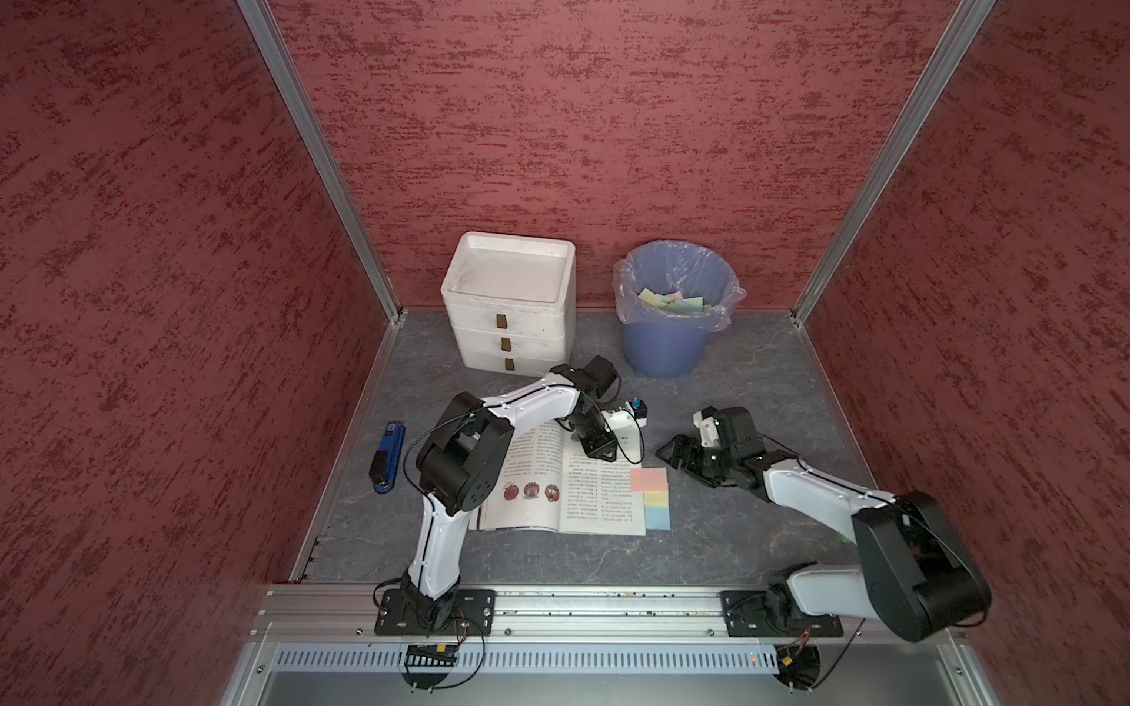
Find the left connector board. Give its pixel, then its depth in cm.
(416, 655), 73.6 cm
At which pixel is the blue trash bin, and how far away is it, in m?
(665, 345), 0.983 m
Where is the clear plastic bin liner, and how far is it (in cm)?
(664, 282), 106.3 cm
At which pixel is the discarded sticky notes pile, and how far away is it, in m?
(673, 300), 1.061 m
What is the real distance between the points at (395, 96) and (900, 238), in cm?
106.5
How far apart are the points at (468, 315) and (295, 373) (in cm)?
35.3
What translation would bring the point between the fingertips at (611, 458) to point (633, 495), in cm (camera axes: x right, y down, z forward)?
4.3, 7.1, -2.3
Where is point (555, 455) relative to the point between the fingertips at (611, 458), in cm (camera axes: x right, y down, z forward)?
-11.9, -0.5, 0.1
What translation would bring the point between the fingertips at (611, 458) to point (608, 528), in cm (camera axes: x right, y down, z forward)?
-1.0, 12.7, -5.5
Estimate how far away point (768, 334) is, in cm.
118.2
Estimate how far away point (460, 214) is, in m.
1.027
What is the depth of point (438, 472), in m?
0.537
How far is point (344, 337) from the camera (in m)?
1.014
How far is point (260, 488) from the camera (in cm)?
75.2
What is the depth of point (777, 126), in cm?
86.6
